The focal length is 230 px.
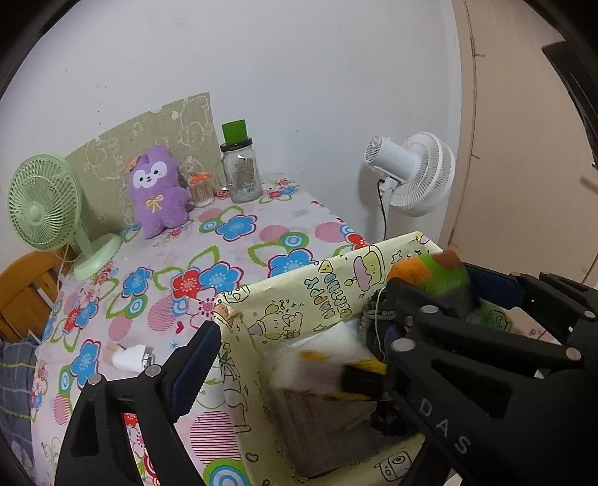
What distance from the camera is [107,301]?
303 mm

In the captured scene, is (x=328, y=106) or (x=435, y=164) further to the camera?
(x=328, y=106)

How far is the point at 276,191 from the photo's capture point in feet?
1.762

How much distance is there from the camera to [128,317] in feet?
0.901

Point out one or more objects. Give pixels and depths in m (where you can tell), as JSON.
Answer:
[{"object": "yellow-and-white soft pack", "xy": [325, 368]}, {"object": "flowered worktop", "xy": [239, 228], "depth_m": 0.420}]

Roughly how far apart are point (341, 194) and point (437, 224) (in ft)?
2.372

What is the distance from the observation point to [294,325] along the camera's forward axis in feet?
0.655

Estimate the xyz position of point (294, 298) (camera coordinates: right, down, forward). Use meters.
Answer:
(-0.006, 0.030, 0.182)

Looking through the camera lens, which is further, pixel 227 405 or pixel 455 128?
pixel 455 128

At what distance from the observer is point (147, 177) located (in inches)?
16.13

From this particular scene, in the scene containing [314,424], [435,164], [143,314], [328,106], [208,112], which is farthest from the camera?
[328,106]

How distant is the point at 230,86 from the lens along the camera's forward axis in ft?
1.443

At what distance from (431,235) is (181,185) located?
1247mm

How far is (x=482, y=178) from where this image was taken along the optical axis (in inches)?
29.70

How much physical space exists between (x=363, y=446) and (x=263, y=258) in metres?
0.281

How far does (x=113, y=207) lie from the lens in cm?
46.8

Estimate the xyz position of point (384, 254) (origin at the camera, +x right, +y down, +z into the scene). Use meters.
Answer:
(0.073, -0.006, 0.193)

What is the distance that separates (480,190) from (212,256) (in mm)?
1112
